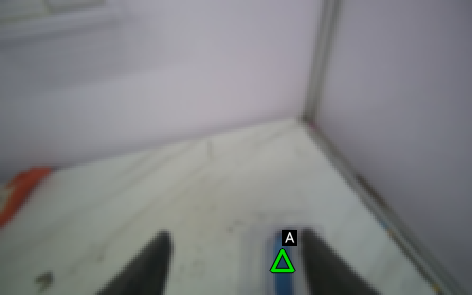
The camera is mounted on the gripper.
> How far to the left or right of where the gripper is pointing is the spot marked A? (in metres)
0.07 metres right.
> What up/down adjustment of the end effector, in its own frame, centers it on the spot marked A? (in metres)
0.14 metres down.
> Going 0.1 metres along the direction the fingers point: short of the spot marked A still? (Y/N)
N.
